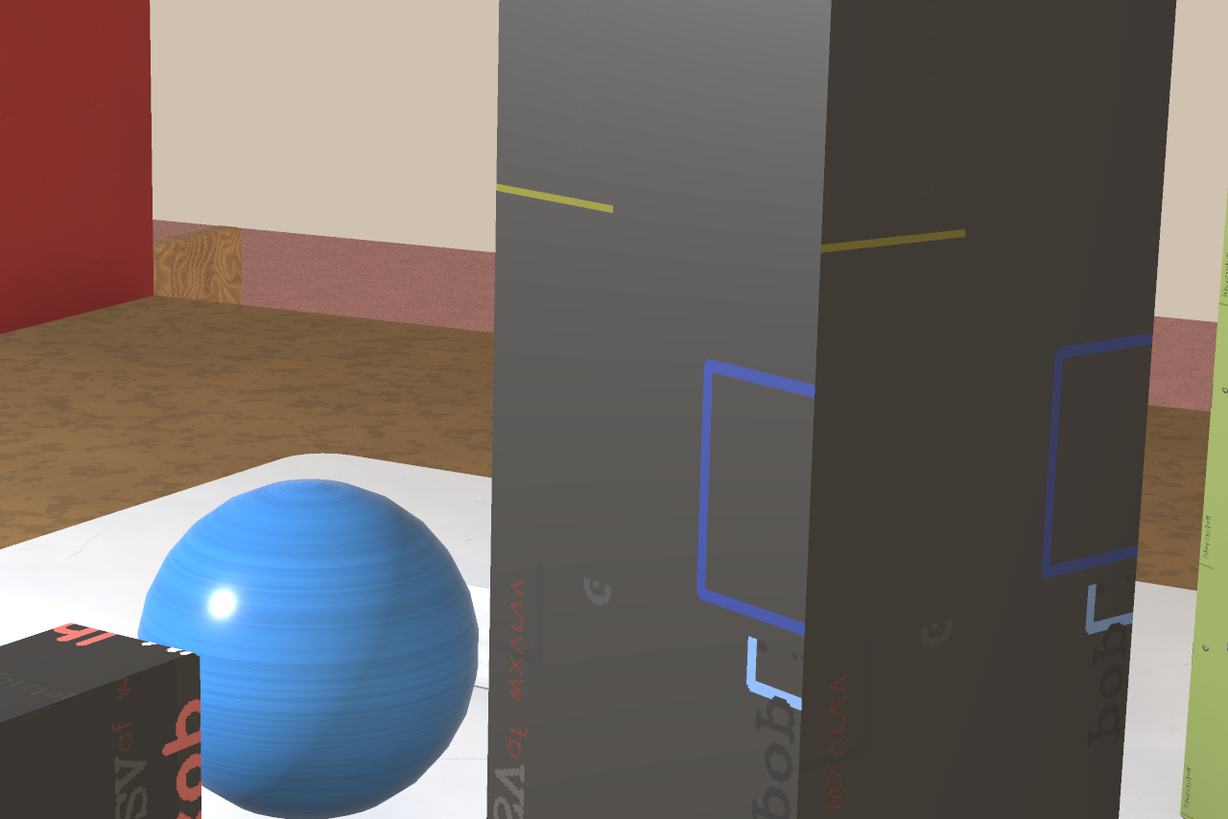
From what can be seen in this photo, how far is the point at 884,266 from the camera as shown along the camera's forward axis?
333 millimetres

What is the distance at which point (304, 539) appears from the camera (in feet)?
1.676

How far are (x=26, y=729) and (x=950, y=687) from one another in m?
0.134

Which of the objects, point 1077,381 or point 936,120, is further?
point 1077,381

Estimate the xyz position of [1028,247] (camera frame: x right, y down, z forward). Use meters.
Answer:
(0.056, -0.022, 0.350)

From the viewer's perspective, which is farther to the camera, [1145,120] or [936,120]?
[1145,120]

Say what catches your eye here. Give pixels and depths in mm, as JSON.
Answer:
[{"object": "ball", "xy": [318, 645], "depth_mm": 502}]

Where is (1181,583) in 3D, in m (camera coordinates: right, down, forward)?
(0.161, 0.050, 0.735)

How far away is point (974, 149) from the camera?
34.0cm

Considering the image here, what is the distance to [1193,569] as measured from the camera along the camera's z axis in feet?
2.463

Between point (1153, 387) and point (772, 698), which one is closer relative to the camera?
point (772, 698)

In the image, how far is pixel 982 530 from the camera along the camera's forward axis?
35.5 centimetres

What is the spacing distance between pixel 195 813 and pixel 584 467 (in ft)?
0.316

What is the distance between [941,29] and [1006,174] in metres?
0.024

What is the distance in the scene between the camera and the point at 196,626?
1.665 ft

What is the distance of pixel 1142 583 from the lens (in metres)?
0.729

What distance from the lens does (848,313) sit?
0.330 metres

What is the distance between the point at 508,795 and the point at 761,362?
0.091 meters
